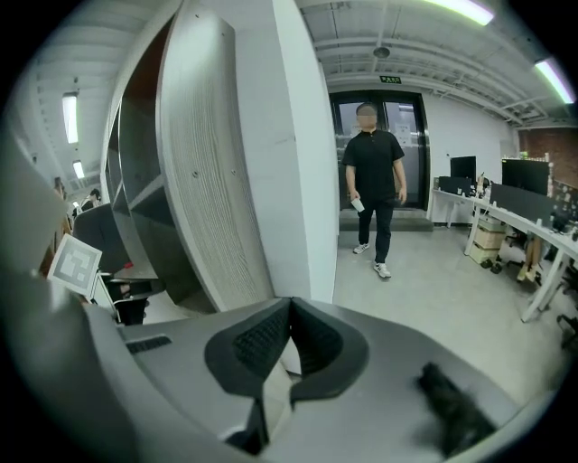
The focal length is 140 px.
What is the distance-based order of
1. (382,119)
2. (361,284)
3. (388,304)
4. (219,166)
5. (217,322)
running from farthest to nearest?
(382,119)
(361,284)
(388,304)
(219,166)
(217,322)

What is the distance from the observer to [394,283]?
129.8 cm

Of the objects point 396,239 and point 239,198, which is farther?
point 396,239

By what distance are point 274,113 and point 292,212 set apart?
6.07 inches

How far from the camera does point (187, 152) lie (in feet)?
0.365

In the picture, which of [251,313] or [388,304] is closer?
[251,313]

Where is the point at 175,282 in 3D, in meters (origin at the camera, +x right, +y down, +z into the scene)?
(-0.316, 0.135, 0.289)

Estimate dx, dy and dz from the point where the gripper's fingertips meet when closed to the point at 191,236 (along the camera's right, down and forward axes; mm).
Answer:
(-100, -49, 18)

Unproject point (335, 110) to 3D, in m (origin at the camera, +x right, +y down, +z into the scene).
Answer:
(0.857, -2.442, 2.128)

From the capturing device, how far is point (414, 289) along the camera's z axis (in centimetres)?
114.6

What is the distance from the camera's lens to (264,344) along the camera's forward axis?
7.1 centimetres

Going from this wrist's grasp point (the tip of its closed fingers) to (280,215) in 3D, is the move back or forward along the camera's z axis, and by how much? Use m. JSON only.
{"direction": "forward", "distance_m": 0.118}

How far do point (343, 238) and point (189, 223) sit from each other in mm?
2521

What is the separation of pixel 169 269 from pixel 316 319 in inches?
15.45

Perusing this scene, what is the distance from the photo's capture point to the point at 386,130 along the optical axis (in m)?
1.974

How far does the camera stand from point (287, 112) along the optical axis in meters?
0.156

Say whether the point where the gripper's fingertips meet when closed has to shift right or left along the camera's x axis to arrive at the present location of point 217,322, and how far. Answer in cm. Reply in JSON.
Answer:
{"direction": "left", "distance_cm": 3.6}

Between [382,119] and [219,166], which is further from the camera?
[382,119]

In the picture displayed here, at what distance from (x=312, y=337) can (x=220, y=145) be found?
0.758ft

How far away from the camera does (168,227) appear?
10.94 inches

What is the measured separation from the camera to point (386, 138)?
1.062m

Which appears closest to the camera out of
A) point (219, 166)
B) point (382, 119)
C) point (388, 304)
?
point (219, 166)

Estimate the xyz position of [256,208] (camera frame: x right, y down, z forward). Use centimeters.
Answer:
(-6.5, -4.3, 23.4)

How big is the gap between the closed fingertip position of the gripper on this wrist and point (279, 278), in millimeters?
183

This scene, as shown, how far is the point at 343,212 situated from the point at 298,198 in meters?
2.842

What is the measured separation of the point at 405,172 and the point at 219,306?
3.358 meters

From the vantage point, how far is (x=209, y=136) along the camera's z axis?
0.440 ft
